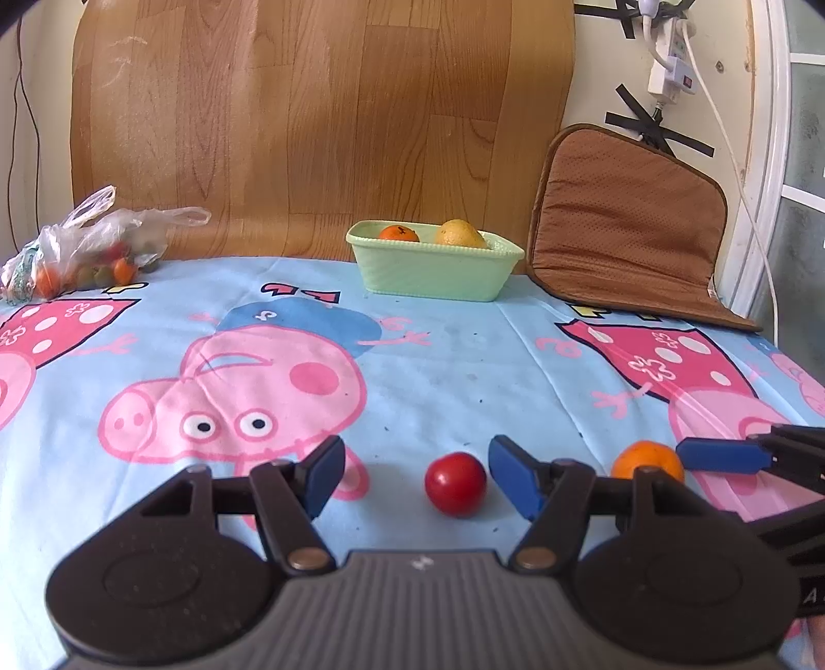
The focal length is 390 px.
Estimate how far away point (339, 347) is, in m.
0.258
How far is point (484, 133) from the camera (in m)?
0.432
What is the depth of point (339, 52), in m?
0.355
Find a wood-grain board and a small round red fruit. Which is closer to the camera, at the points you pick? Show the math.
Wood-grain board: at (299, 119), depth ~ 40.1 cm
Small round red fruit: at (457, 478), depth ~ 14.2 cm
Comparison: 14.2 < 40.1
Closer: small round red fruit
